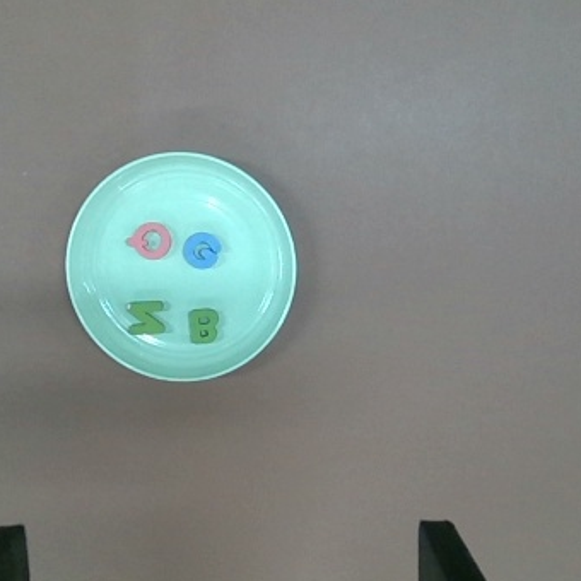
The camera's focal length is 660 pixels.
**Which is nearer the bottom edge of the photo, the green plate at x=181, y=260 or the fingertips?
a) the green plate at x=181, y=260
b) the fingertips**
b)

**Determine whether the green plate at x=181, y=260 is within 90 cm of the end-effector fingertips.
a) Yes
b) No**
a)

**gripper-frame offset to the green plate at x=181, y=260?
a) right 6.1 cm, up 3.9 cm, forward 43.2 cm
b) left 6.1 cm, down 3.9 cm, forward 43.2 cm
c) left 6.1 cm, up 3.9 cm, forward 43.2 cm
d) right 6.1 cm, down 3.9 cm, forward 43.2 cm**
c)

